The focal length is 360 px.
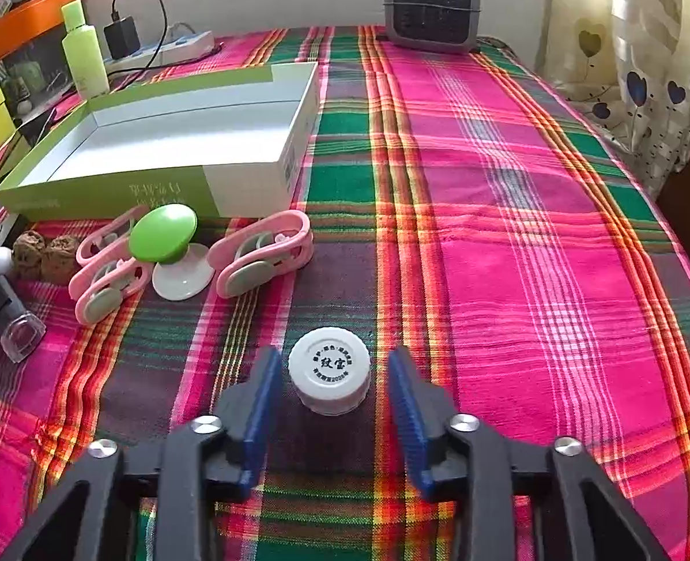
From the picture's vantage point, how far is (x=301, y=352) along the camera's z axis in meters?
0.114

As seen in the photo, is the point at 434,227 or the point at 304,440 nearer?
the point at 304,440

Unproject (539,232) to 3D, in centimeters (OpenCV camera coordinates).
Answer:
(10.5, -2.5, 17.0)

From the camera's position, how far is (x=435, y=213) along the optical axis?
0.590 ft

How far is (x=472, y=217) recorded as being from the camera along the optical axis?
17.7 cm

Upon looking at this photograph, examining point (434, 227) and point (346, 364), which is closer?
point (346, 364)

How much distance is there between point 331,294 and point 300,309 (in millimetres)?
15

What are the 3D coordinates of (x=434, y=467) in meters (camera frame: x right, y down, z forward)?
(0.021, 0.043, 0.072)

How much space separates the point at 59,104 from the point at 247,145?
0.469 meters

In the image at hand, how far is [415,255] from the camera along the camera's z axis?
162 mm

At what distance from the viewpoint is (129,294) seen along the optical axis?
0.150m

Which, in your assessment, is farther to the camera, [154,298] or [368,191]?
[368,191]

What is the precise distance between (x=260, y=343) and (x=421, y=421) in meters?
0.077

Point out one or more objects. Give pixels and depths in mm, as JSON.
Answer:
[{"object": "small white round-capped plastic jar", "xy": [329, 371], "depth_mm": 110}, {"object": "pink-and-green plaid tablecloth", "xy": [506, 238], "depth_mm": 168}]

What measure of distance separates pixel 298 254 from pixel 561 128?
26.4 cm

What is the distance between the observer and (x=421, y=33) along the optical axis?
1.146 feet

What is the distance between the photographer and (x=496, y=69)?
33.5 centimetres

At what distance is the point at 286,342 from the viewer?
0.137 meters
